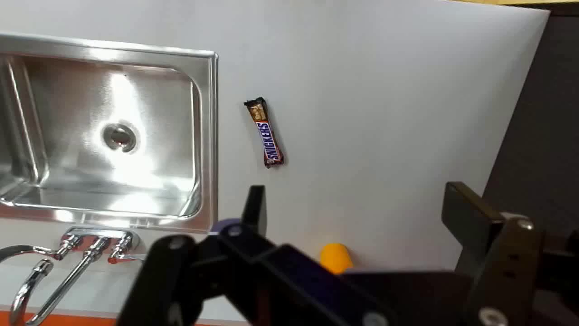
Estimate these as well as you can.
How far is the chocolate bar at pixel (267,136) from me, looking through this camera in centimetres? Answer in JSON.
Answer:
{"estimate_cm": 57.6}
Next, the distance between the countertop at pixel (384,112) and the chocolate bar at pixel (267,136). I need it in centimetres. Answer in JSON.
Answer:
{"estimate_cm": 21.1}
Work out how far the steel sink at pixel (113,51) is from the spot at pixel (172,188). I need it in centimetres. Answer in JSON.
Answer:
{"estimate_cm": 31.2}
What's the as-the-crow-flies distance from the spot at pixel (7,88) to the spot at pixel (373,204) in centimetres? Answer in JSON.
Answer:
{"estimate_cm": 75.2}
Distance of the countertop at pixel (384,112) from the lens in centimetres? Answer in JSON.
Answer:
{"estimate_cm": 58.5}
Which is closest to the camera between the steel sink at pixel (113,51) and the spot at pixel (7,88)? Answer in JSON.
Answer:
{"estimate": "steel sink at pixel (113,51)"}
